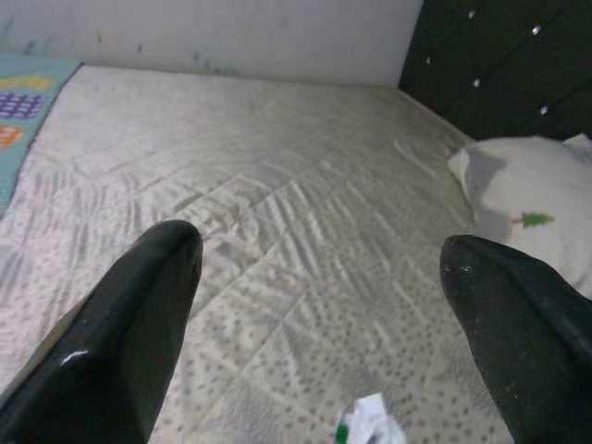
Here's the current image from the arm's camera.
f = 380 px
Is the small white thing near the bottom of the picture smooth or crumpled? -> Crumpled
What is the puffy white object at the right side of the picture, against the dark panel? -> It is a white pillow with a small green print on it.
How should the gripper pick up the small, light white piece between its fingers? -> Close gently and pinch it lightly
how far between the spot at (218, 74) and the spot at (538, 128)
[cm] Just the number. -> 104.8
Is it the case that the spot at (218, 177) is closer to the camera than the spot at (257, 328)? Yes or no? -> No
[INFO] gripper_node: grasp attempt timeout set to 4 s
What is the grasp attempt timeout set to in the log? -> The grasp attempt timeout is set to 4 s.
